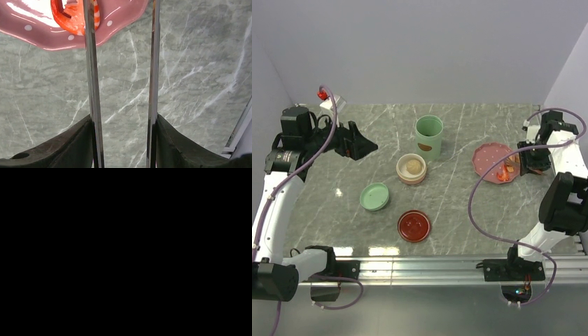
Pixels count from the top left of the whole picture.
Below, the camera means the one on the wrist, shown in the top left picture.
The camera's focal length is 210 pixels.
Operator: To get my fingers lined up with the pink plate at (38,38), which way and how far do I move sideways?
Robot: 3.6 inches left, approximately.
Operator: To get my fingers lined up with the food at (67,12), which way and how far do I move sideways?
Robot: 2.2 inches left, approximately.
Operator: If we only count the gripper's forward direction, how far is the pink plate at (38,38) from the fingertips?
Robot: Close to 3.7 inches.
